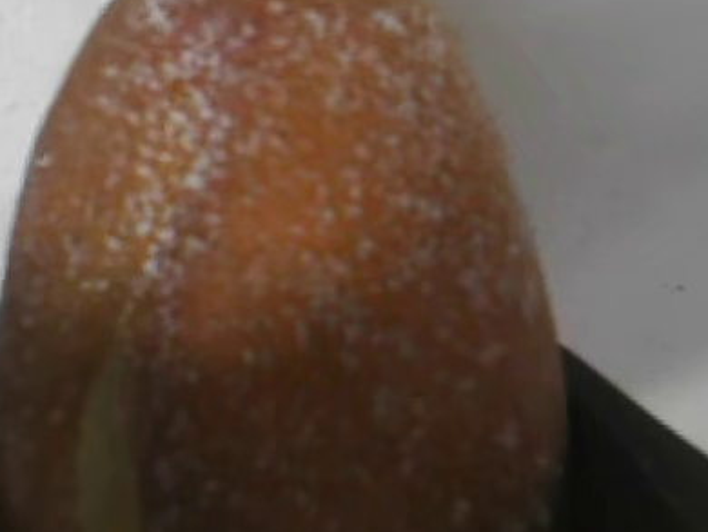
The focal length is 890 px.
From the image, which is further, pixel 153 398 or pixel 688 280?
pixel 688 280

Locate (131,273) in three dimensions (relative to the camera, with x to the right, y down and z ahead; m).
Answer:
(-0.021, 0.001, 0.082)

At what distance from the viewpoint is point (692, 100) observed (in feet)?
0.435

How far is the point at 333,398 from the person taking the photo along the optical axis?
8.0cm

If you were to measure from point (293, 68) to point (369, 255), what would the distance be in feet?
0.063

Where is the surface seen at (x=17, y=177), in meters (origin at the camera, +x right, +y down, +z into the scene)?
(-0.051, -0.013, 0.132)

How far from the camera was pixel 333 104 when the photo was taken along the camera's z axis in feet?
0.270

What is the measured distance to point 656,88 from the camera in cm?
13.2

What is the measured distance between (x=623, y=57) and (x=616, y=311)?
0.132ft

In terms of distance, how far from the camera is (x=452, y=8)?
0.412ft

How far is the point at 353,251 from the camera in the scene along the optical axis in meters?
0.080

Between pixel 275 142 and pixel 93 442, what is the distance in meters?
0.033

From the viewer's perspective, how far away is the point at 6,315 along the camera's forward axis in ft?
0.293

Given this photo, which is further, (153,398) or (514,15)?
(514,15)

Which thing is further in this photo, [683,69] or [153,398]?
[683,69]

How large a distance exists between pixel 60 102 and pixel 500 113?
0.066 metres

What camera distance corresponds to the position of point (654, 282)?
14.4 centimetres

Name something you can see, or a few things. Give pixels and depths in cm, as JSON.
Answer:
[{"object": "bread", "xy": [276, 271], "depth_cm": 8.0}]
